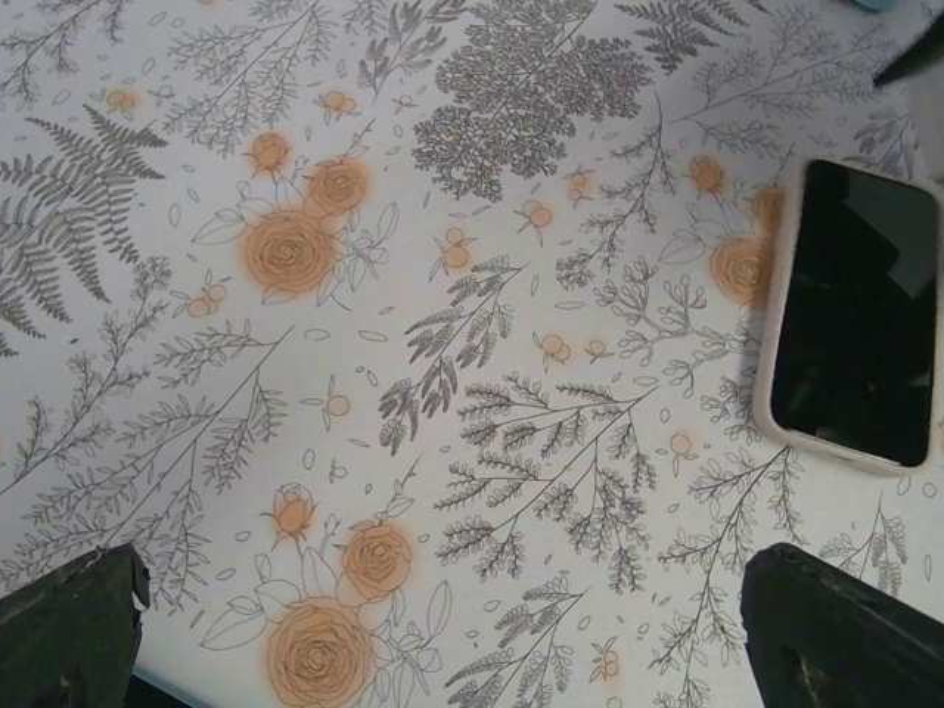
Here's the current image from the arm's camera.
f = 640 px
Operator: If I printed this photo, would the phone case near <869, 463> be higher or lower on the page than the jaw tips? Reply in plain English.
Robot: The phone case near <869, 463> is higher in the photo.
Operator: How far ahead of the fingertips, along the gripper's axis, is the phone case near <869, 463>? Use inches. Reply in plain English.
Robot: Looking down the gripper's axis, the fingertips are behind the phone case near <869, 463> by 6.2 in.
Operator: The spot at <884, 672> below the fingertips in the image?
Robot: Yes.
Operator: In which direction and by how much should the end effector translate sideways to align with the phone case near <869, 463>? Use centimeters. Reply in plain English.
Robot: The TCP must translate sideways to align with the phone case near <869, 463>, by 18.7 cm to the right.
